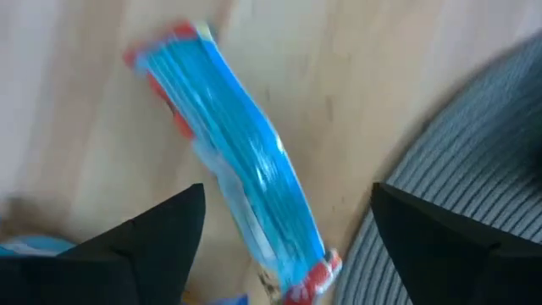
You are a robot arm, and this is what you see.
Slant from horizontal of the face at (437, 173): 1 deg
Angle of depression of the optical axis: 84 deg
